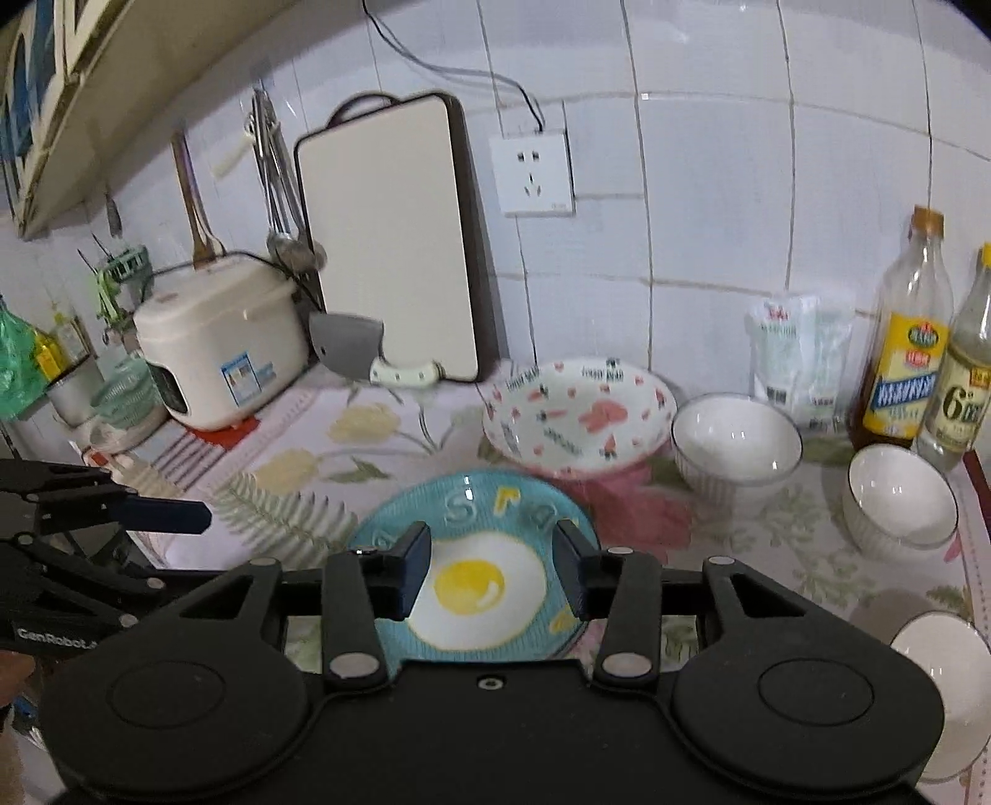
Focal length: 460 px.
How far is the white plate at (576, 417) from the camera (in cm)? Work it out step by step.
Actual size ≈ 19.6 cm
Edge pixels: (486, 435), (673, 399)
Size in the image = √((673 − 486)² + (435 − 399)²) = 190 px
Distance from the camera = focal length × actual size ÷ size in the image = 460 × 19.6 ÷ 190 = 47.5 cm
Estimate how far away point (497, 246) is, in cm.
51.7
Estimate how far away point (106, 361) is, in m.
1.098
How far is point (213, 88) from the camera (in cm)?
52.2
